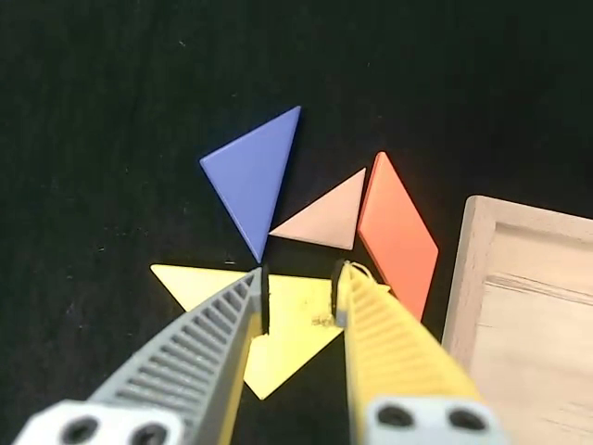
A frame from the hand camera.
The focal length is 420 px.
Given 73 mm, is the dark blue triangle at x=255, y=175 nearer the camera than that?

No.

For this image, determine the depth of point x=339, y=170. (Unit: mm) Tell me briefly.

Looks like 179 mm.

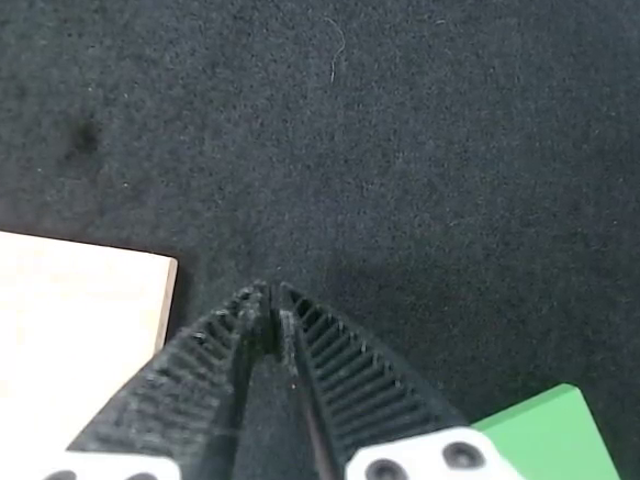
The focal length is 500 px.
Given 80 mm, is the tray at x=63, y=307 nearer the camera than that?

No.

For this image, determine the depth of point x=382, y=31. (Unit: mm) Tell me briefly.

Looks like 164 mm.

